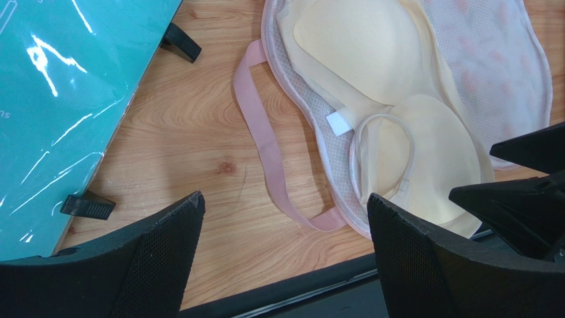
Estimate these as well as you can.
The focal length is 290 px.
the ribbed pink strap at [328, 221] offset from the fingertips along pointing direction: 2.3 in
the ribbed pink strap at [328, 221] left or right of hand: Right
